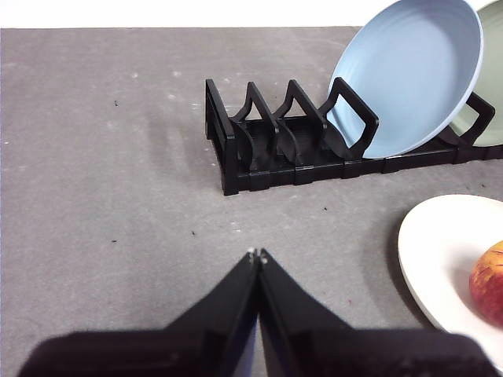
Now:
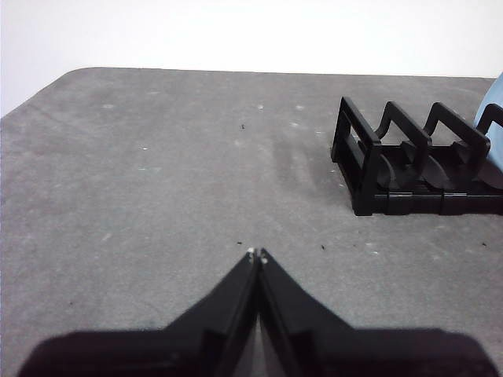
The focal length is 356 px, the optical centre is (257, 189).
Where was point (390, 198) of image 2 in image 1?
[251, 177]
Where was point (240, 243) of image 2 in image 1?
[114, 242]
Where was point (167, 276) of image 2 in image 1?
[43, 287]
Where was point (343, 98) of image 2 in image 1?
[207, 82]
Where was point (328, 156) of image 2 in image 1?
[203, 133]
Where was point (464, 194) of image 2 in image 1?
[312, 166]
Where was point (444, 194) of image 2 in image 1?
[295, 168]
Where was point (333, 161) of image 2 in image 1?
[207, 138]
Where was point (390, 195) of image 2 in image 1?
[251, 175]
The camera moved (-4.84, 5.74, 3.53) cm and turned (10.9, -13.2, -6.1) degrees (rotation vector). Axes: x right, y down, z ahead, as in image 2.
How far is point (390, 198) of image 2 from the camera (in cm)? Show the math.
Match in image 1: (251, 177)
Lens distortion: small
Without the rotation = (251, 177) rotated by (-10.9, 13.2, 6.1) degrees = (332, 250)
Shift in x = 332 - 390 = -58 px
Pixels from centre = 332 - 257 = 75 px
Depth = (focal length * move right - pixels from centre * move ahead) / shift = (356 * (-4.84) - 75 * 3.53) / (-58) = (-1723.04 - 264.75) / (-58) = -1987.79 / (-58) = 34.3 cm
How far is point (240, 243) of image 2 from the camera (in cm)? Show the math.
Match in image 1: (114, 242)
Lens distortion: small
Without the rotation = (114, 242) rotated by (-10.9, 13.2, 6.1) degrees = (191, 297)
Shift in y = 297 - 243 = 54 px
Pixels from centre = 297 - 189 = 108 px
Depth = (focal length * move down - pixels from centre * move ahead) / shift = (356 * 5.74 - 108 * 3.53) / 54 = (2043.44 - 381.24) / 54 = 1662.2 / 54 = 30.8 cm
